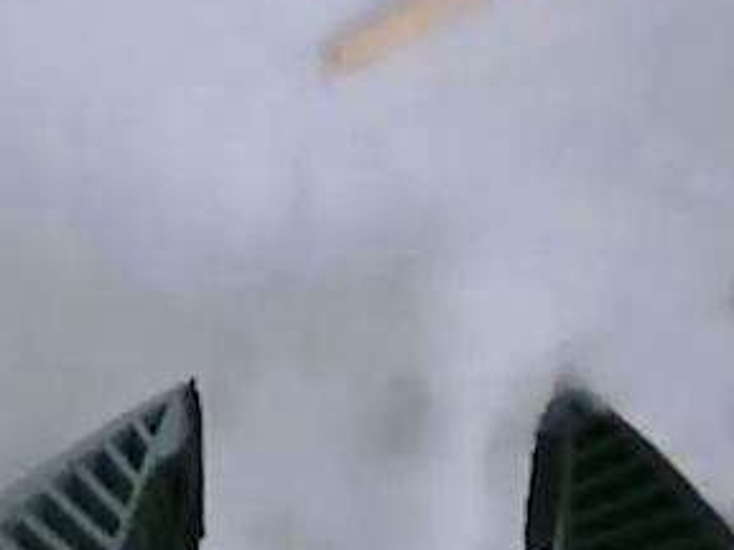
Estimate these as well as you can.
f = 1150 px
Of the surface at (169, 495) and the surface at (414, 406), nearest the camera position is the surface at (169, 495).
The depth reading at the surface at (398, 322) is 149 mm.
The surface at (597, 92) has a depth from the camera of 151 mm.
